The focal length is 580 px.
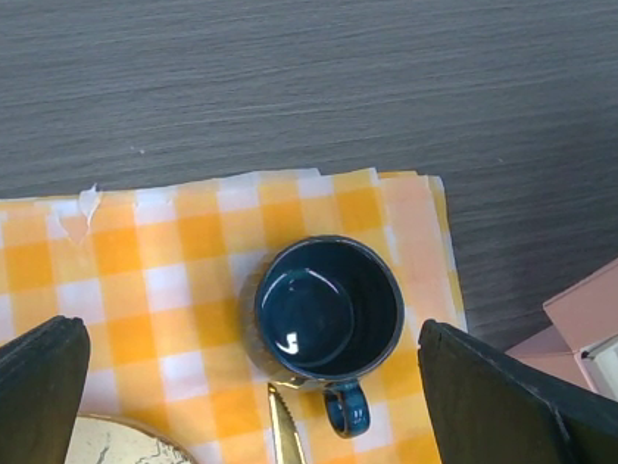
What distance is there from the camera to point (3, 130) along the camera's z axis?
0.33m

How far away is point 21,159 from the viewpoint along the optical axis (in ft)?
1.09

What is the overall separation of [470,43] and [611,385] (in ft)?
0.82

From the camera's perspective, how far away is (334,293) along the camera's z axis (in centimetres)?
34.6

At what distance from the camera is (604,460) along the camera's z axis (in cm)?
7.3

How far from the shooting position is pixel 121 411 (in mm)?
308

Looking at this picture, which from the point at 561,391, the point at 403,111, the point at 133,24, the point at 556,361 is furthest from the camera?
the point at 403,111

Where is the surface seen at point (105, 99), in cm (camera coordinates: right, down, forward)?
(-12.7, -8.2, 35.3)

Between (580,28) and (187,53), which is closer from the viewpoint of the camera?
(187,53)

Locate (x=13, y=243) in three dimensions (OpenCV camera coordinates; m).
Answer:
(-0.168, 0.007, 0.317)

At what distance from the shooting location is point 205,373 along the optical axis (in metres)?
0.32

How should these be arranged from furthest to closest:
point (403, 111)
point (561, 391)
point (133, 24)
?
point (403, 111) → point (133, 24) → point (561, 391)

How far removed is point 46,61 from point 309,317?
0.743 feet

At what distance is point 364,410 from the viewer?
285 mm

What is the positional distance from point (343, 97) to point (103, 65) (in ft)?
0.51

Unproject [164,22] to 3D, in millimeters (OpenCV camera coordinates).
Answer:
(-95, -136, 376)

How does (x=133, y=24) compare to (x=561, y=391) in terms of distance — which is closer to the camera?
(x=561, y=391)

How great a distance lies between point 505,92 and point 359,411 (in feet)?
0.84

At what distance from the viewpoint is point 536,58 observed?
43.5 cm

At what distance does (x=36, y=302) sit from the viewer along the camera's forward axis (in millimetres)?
312

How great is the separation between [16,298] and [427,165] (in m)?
0.27

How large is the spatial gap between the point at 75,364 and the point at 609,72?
1.457 feet

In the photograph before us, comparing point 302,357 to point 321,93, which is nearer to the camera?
point 302,357
